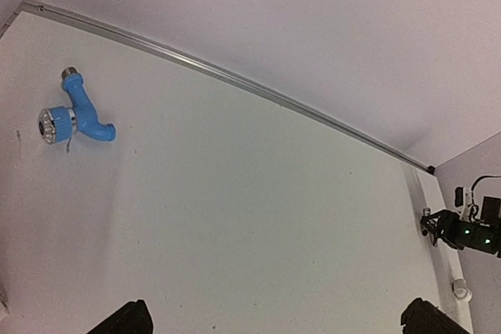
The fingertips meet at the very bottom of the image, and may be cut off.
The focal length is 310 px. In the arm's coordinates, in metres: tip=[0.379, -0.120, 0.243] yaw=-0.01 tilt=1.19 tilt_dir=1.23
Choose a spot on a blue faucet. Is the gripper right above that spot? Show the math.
Blue faucet: pixel (59, 123)
Where the gripper would land: (127, 330)
Offset right in the picture ≈ -0.131 m
Offset up in the picture ≈ 0.174 m
Picture right, in the arm's axes = (cos(yaw), sin(yaw)) = (cos(-0.01), sin(-0.01)) = (1.000, -0.010)
Picture up, in the arm's axes = (-sin(yaw), cos(yaw)) = (0.010, 1.000)
Move = offset right · picture right + offset up · picture up = -0.131 · (1.000, -0.010) + 0.174 · (0.010, 1.000) = (-0.129, 0.175) m
Target = tip + move = (0.379, -0.120) + (-0.129, 0.175) = (0.250, 0.055) m
Distance to move = √((-0.129)² + 0.175²) = 0.217 m
Lined up (within 0.02 m)? 0.217 ≥ 0.02, so no
